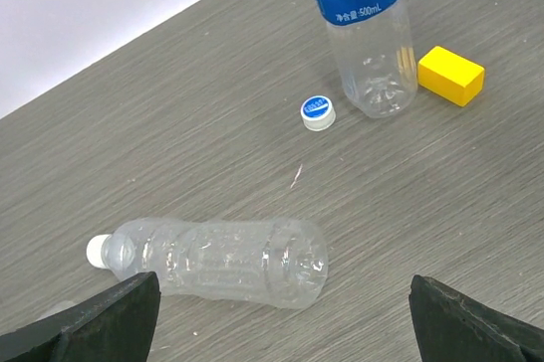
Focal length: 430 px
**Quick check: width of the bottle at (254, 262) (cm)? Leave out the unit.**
5.5

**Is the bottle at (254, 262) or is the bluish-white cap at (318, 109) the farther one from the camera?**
bluish-white cap

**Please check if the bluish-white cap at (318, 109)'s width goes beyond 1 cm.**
yes

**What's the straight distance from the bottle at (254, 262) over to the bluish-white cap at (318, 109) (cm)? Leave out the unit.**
17.8

